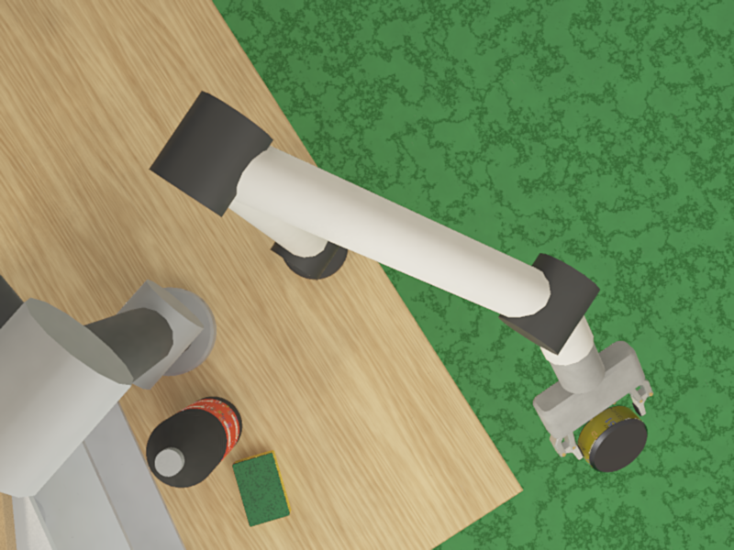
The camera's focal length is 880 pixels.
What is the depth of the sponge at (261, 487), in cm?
125.0
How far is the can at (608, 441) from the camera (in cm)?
108.0
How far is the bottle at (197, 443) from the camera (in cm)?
108.0
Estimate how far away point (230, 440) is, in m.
1.186
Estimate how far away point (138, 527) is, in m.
1.292
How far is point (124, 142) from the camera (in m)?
1.323
